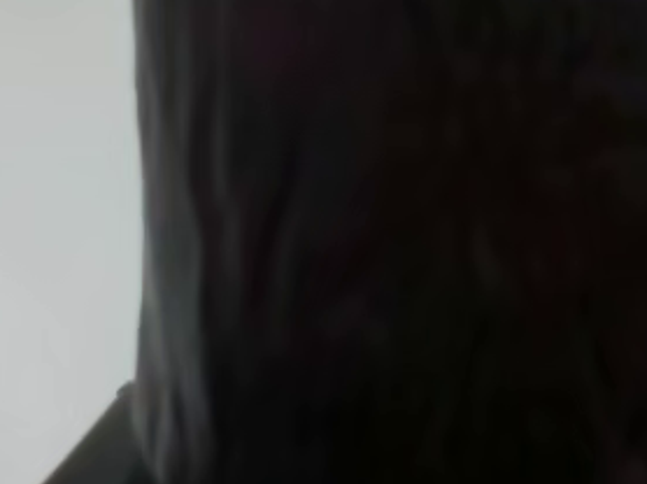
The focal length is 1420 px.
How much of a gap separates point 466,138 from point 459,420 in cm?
1.5

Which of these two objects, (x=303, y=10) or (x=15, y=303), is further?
(x=15, y=303)

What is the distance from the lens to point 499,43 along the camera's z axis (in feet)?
0.230

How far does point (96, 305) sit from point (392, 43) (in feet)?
0.721

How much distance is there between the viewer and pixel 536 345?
2.92 inches

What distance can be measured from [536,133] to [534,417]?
1.5cm

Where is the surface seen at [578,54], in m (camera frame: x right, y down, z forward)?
(0.013, -0.009, 0.070)

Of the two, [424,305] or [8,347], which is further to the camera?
[8,347]

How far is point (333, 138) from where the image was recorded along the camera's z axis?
2.85 inches

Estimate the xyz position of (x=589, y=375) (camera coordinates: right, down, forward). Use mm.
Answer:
(14, 7, 75)

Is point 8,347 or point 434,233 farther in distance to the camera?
point 8,347

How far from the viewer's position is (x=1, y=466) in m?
0.287

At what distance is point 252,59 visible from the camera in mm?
73

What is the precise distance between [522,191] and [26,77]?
0.697ft

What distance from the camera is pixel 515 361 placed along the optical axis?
0.244 ft

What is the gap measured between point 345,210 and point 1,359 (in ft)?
0.721

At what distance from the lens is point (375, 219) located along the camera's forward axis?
0.073 metres

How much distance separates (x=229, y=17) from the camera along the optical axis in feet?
0.238

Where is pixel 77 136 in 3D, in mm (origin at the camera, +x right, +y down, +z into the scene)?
(-47, -21, 276)

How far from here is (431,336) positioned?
0.074 metres
